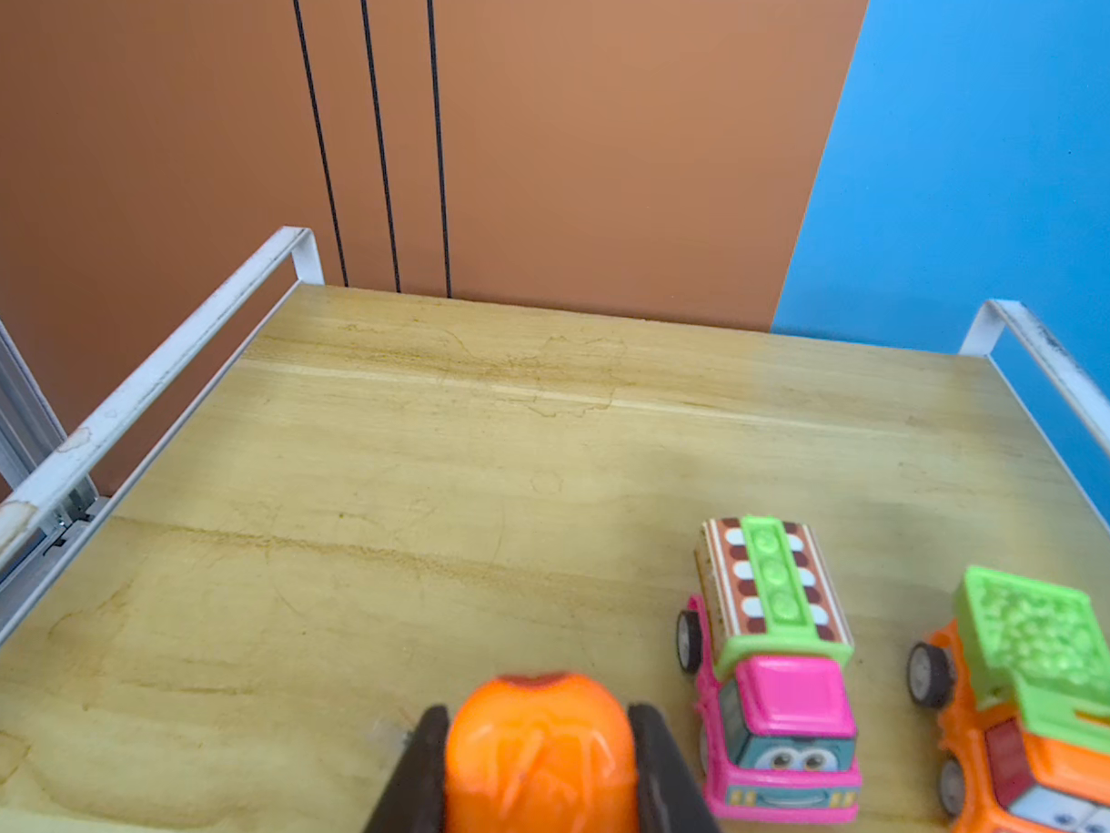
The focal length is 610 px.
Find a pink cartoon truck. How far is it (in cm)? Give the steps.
Position in the image: (760, 625)
Endpoints: (695, 676), (843, 666)
Span in the image = sqrt((843 - 695)^2 + (676 - 666)^2) = 148 px
Physical span: about 2.9 cm
Distance = focal length * physical span / span in the image = 610 * 2.9 / 148 = 12.0 cm
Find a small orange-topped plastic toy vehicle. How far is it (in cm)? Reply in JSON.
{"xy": [1051, 743], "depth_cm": 10.8}
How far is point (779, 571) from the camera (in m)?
0.128
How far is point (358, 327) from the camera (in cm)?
24.5
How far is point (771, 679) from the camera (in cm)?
11.4
